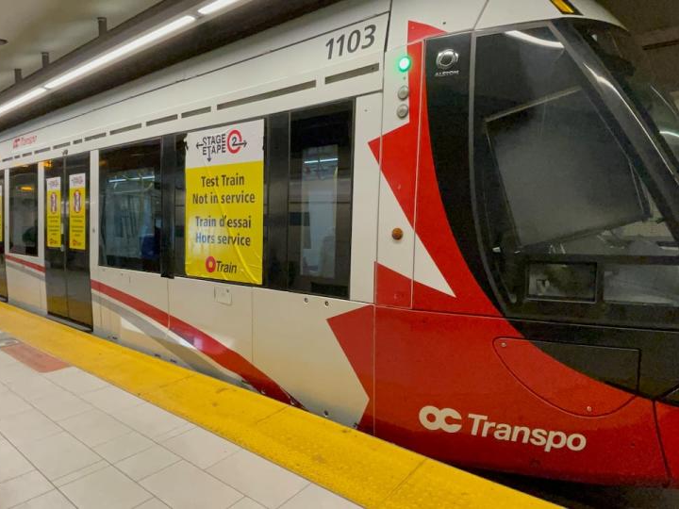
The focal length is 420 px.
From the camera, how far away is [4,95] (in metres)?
5.64

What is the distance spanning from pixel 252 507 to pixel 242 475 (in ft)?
0.88

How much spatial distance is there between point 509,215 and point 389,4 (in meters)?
1.47

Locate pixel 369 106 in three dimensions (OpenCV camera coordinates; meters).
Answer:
(0.18, -0.89, 2.52)

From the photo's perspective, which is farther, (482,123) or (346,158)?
(346,158)

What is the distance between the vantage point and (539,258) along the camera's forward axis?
2050mm

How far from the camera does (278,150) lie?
9.93 feet

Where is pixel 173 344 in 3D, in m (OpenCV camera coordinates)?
(-1.56, 0.85, 3.99)

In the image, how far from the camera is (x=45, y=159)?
567 centimetres

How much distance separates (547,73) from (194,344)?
332 centimetres

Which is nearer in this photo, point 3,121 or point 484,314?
point 484,314

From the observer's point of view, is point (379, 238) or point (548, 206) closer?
point (548, 206)

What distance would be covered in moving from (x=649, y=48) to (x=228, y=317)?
15.9 ft

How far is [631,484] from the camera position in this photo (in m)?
2.01

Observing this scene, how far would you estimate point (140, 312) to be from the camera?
430cm

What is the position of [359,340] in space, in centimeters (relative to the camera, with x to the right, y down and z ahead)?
(13, 53, 260)

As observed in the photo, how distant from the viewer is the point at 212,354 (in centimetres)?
361

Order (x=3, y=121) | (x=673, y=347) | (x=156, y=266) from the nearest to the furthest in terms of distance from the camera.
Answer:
(x=673, y=347), (x=156, y=266), (x=3, y=121)

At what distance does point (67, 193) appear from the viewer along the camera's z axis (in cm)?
524

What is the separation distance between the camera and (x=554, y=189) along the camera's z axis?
2.08m

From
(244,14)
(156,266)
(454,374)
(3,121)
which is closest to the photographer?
(454,374)

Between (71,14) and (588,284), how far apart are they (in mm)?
5315

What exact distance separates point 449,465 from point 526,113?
6.38 feet
